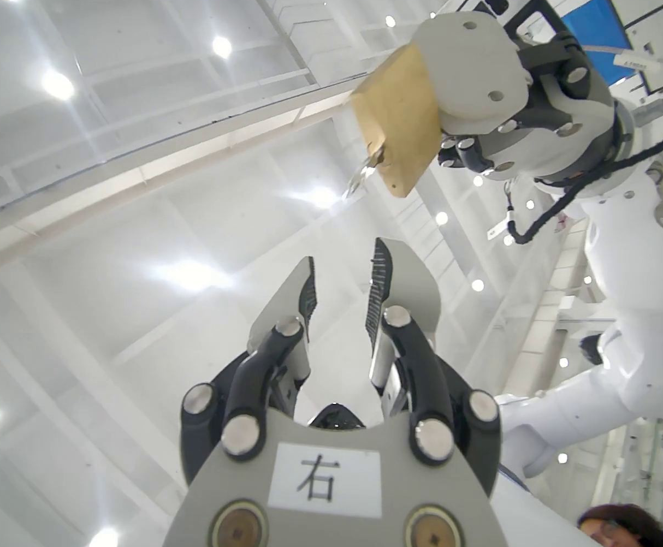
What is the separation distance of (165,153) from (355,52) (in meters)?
3.04

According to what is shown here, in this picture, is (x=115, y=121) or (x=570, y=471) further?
(x=570, y=471)

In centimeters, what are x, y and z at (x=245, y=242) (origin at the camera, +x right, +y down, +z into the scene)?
(-95.1, -35.9, 294.9)

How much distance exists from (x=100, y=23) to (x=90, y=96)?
0.87 meters

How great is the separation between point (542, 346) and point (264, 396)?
17.240 ft

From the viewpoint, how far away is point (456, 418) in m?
0.07

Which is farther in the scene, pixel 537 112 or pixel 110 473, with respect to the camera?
pixel 110 473

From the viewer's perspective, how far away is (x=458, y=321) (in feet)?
13.25

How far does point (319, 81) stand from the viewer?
3214mm

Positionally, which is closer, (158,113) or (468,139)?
(468,139)

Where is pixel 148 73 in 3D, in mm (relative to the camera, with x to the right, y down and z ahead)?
(-1905, -2087, 2438)

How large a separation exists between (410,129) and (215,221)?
303.5 centimetres

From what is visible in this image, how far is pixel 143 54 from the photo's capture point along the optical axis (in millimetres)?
2404

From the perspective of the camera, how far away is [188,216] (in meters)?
2.69

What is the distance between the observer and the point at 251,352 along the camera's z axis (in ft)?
0.28

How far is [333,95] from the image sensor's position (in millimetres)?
3043

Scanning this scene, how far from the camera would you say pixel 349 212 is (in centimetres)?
350.2
